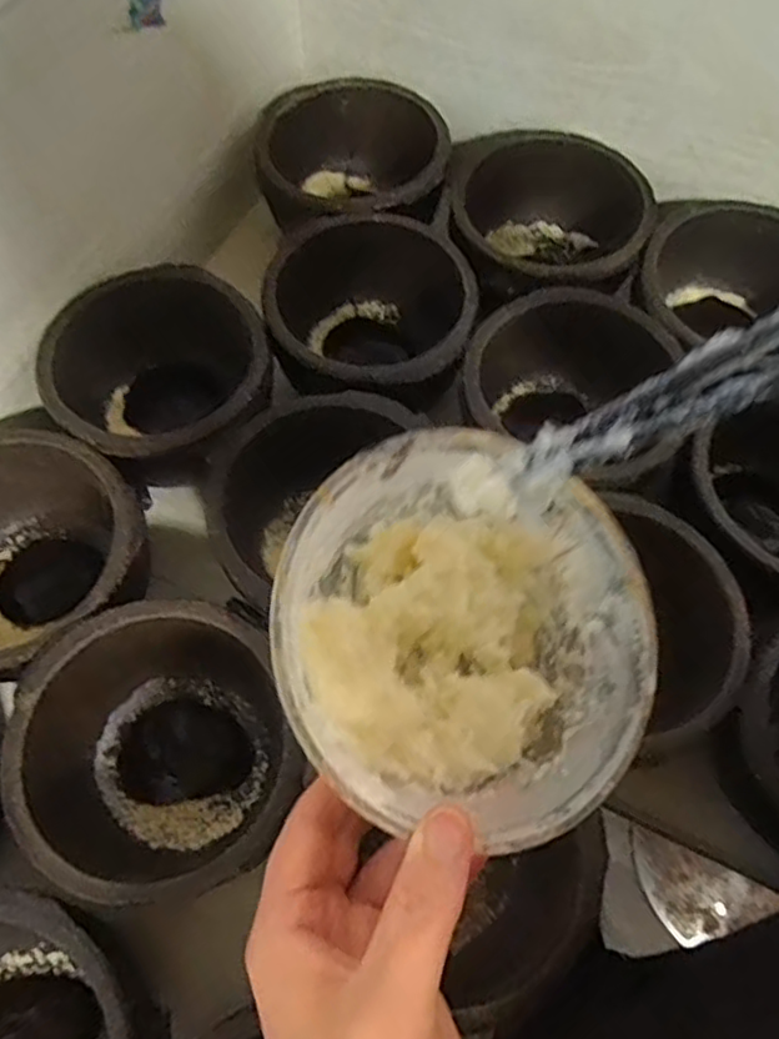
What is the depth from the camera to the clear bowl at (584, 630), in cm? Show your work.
Edges: (488, 431), (488, 855)
Physical size parallel to the image plane ~ 15.8 cm
Size in pixels = 855 - 431 = 424 px
Focal length ~ 730 px
Depth = focal length * physical size / size in pixels = 730 * 15.8 / 424 = 27.2 cm
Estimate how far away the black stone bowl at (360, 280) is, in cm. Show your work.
Edges: (260, 302), (479, 302)
Physical size parallel to the image plane ~ 15.7 cm
Size in pixels = 479 - 260 = 219 px
Depth = focal length * physical size / size in pixels = 730 * 15.7 / 219 = 52.3 cm
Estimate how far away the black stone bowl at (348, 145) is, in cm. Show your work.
Edges: (254, 153), (451, 153)
Physical size parallel to the image plane ~ 15.8 cm
Size in pixels = 451 - 254 = 197 px
Depth = focal length * physical size / size in pixels = 730 * 15.8 / 197 = 58.5 cm
